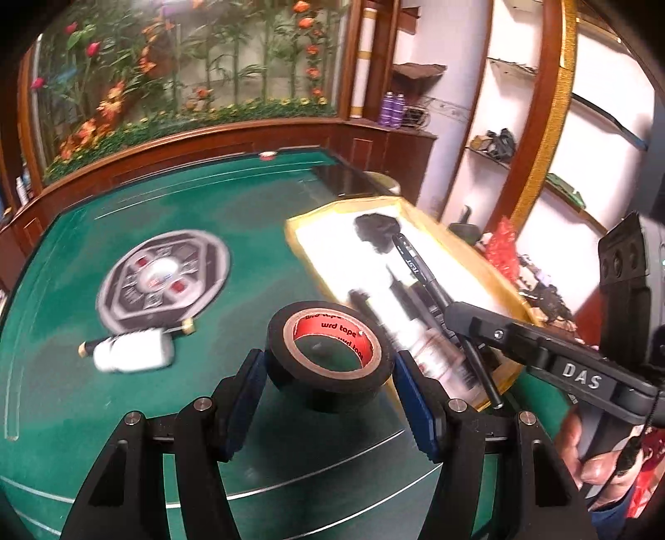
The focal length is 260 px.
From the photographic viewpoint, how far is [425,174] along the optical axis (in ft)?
5.082

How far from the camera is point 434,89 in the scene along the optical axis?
118.2cm

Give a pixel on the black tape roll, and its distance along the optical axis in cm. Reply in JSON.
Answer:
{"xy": [331, 355], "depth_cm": 23.1}

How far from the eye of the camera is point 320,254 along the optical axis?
1.046ft

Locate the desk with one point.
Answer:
[76, 408]

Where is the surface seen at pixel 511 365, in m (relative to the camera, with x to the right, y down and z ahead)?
(0.178, 0.077, 0.194)

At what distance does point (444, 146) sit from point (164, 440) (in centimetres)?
176.8

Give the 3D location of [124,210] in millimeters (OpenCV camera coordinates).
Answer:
(-422, -158, 387)

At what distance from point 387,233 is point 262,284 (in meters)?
0.176

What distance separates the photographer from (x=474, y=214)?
1250mm

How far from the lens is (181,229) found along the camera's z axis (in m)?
0.349

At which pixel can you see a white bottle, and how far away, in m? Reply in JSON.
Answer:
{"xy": [133, 353], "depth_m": 0.170}

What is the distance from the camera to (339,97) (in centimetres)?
115.4

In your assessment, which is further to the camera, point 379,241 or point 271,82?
point 271,82

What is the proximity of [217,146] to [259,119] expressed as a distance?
262mm

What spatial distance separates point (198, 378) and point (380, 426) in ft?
0.539

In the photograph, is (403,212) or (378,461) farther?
(403,212)

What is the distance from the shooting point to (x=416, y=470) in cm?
15.7

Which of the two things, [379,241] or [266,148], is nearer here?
[379,241]

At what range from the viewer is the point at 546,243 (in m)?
0.884
